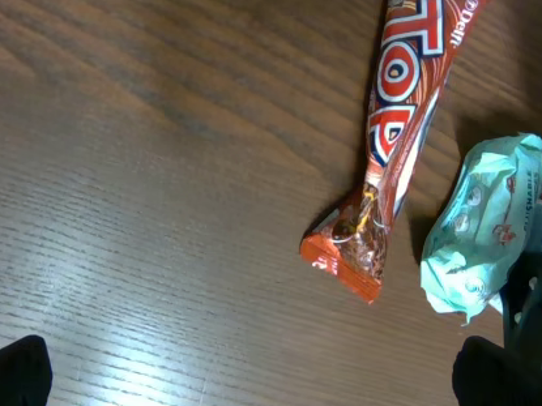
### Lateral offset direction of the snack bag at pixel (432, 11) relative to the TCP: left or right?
right

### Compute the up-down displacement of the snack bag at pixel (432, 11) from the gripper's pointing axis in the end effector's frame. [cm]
up: 6.9 cm

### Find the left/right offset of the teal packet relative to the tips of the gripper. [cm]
right: 13.0 cm

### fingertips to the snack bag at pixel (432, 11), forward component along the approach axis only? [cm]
~16.7 cm

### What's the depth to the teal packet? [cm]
~24.4 cm

